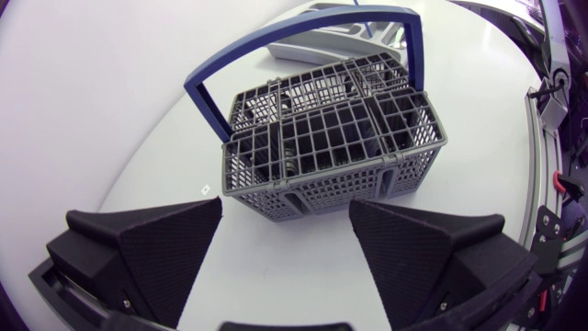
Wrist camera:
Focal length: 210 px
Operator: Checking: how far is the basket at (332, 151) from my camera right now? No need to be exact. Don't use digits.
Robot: eighteen centimetres
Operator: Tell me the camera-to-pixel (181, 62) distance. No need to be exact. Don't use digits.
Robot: fifty-six centimetres
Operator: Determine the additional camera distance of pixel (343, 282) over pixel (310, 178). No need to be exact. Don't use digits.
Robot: three centimetres
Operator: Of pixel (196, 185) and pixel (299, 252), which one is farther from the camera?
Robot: pixel (196, 185)
